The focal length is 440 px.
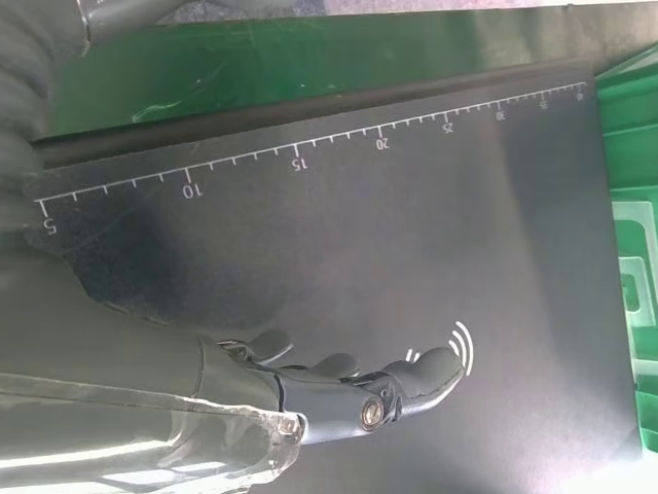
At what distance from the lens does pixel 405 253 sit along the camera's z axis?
9.18 inches

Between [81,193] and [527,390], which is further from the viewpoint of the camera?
[527,390]

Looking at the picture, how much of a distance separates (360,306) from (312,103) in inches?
3.89

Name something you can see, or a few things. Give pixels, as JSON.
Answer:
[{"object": "wireless symbol", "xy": [459, 344]}]

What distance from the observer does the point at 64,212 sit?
0.492 feet

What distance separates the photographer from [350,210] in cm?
21.3

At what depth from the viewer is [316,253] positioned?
20.4 cm

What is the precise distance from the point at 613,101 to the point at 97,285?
0.371 m

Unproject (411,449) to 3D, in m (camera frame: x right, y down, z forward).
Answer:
(0.045, 0.111, 0.239)

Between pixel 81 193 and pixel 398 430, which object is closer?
pixel 81 193

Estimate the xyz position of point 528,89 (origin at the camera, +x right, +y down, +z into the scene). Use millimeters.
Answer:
(134, -106, 292)

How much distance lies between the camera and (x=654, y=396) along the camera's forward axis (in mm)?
406

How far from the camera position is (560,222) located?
316 mm

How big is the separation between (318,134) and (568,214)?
0.218 metres

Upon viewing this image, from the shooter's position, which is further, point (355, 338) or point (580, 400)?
point (580, 400)

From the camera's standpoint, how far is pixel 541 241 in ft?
0.992

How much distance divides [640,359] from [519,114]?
293mm

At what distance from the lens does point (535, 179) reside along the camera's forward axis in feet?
0.974
